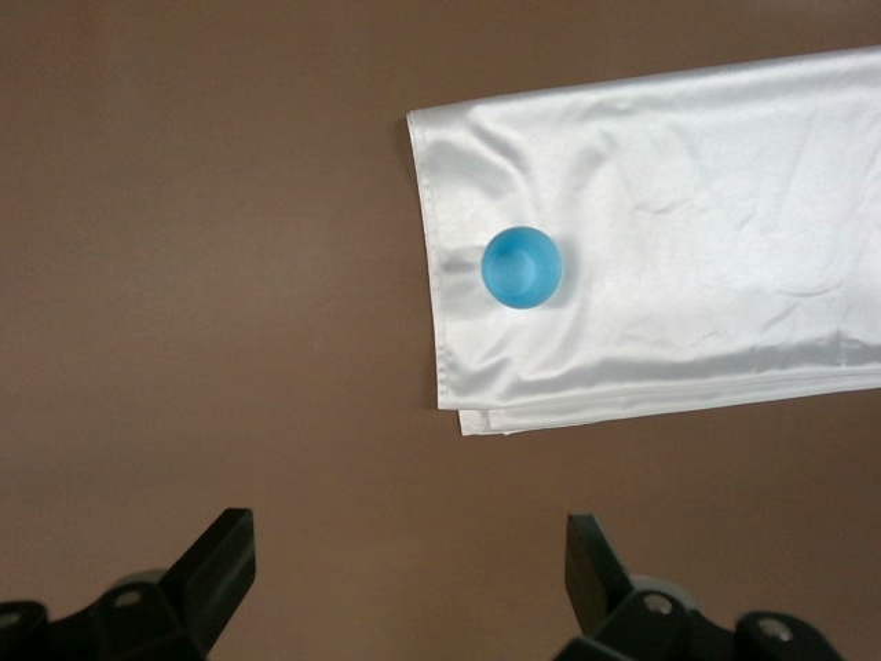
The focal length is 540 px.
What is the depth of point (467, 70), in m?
0.552
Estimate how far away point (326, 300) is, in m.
0.578
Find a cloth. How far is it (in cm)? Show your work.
Location: (708, 200)
Endpoints: (641, 78), (682, 409)
Span in the image = sqrt((682 - 641)^2 + (409 - 78)^2) = 334 px
Physical span ≈ 34.9 cm
Distance = focal length * physical span / span in the image = 540 * 34.9 / 334 = 56.4 cm
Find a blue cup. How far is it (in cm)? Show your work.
Location: (521, 267)
Endpoints: (493, 238), (549, 295)
Span in the image = sqrt((549 - 493)^2 + (295 - 238)^2) = 80 px
Physical span ≈ 7.2 cm
Distance = focal length * physical span / span in the image = 540 * 7.2 / 80 = 48.6 cm
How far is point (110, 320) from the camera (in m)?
0.584
